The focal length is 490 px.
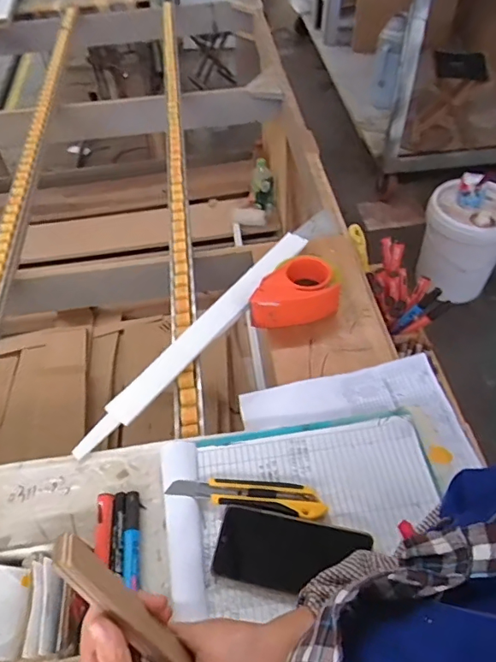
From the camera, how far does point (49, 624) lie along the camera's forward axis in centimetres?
46.4

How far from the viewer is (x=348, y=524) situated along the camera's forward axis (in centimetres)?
53.6

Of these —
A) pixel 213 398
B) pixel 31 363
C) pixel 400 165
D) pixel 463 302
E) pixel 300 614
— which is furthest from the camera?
pixel 400 165

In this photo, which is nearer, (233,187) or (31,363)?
(31,363)

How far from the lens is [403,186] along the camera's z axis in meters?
2.170

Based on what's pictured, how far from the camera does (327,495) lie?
575mm

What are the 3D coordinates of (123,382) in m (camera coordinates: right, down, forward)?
(-0.363, 0.151, 1.433)

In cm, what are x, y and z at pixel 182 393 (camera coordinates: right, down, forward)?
(-9.6, 9.1, 71.9)

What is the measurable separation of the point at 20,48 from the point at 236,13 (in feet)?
2.432

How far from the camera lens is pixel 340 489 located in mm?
578

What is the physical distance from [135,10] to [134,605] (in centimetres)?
189.1

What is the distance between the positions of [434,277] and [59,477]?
4.768ft

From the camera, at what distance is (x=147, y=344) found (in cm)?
150.9

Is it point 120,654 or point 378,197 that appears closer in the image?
point 120,654

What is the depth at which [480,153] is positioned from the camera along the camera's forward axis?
6.252ft

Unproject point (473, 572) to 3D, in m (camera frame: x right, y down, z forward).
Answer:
(0.123, 0.132, 0.269)

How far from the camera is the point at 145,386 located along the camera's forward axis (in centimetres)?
70.1

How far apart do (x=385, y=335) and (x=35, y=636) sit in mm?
598

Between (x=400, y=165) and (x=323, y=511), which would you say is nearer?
(x=323, y=511)

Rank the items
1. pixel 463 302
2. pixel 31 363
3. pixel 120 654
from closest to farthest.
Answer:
pixel 120 654
pixel 31 363
pixel 463 302

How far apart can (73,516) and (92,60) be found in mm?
1899

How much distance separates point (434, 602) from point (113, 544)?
384 mm

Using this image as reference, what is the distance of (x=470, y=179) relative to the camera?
5.101ft
